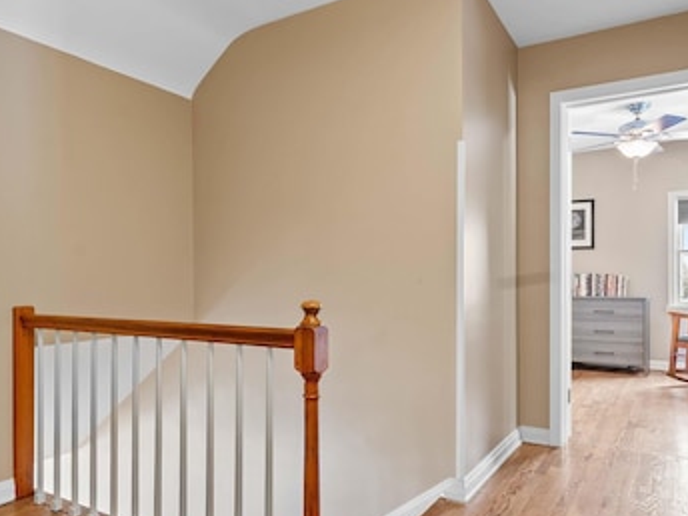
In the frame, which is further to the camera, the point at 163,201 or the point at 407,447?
the point at 163,201

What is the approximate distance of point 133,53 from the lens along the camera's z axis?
3.18 meters

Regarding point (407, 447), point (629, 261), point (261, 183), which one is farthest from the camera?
point (629, 261)

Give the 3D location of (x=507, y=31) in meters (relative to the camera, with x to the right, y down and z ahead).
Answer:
(0.92, -1.27, 3.41)

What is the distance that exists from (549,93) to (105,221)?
263 cm

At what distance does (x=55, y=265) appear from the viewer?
2802 millimetres

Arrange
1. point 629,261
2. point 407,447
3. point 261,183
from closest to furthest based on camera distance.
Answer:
point 407,447
point 261,183
point 629,261

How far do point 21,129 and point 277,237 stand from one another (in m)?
1.31

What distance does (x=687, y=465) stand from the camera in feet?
9.88

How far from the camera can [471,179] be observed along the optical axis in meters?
2.74

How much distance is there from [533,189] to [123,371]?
2650 millimetres

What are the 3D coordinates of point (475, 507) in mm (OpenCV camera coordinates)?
(577, 1103, 2503)

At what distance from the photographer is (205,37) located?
11.2 ft

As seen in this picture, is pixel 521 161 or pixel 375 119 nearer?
pixel 375 119

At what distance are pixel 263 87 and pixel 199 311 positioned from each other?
54.3 inches

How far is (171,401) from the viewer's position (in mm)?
3475

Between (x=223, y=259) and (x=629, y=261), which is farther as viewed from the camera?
(x=629, y=261)

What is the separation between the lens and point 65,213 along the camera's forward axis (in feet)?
9.39

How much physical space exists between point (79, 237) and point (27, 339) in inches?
22.8

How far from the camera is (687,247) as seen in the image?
20.3 ft

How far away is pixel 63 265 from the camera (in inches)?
112

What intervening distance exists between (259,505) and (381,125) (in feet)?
7.45

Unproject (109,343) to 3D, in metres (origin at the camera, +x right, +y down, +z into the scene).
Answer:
(-1.29, 0.47, 3.18)
